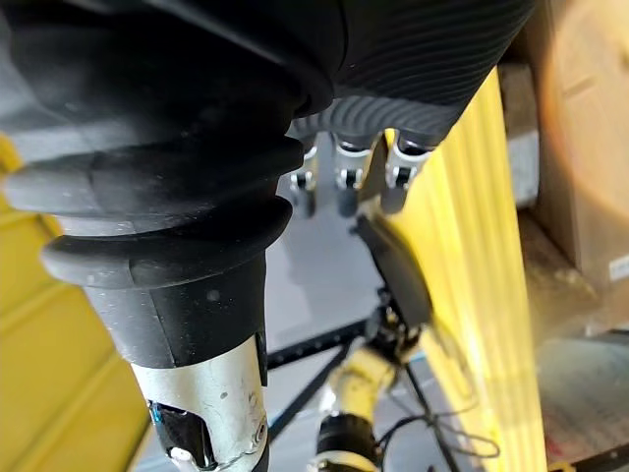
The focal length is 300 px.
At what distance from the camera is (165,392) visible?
8.7cm

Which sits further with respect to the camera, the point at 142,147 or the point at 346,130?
the point at 346,130

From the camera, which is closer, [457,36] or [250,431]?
[457,36]

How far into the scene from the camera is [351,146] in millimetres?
142

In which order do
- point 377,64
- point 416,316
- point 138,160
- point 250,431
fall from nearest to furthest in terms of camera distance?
point 138,160 → point 377,64 → point 250,431 → point 416,316

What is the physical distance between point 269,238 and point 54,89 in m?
0.046

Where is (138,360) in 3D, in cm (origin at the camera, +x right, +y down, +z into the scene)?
(-4.7, 3.1, 8.2)

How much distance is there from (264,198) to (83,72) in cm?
3.9

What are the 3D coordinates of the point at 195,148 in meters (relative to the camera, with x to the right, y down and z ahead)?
(-0.020, -0.017, 0.052)

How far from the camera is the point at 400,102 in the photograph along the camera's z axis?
3.62 inches

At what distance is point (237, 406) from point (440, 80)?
4.51 inches

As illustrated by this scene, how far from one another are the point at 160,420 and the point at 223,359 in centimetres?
3.1

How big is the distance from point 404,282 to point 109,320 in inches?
18.21

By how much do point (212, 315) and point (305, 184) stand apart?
0.107m

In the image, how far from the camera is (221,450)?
9.9 centimetres

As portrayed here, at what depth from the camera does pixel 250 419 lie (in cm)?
10.2

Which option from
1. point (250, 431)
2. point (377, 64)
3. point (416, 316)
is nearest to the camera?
point (377, 64)

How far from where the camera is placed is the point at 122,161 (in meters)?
0.049

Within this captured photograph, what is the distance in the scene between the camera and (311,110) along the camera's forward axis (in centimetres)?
7.3

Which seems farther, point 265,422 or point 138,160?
point 265,422

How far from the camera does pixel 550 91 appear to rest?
0.387m

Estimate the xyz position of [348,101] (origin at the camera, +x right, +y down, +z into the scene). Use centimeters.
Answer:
(1.2, -4.3, 8.7)

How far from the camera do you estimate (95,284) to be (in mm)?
61
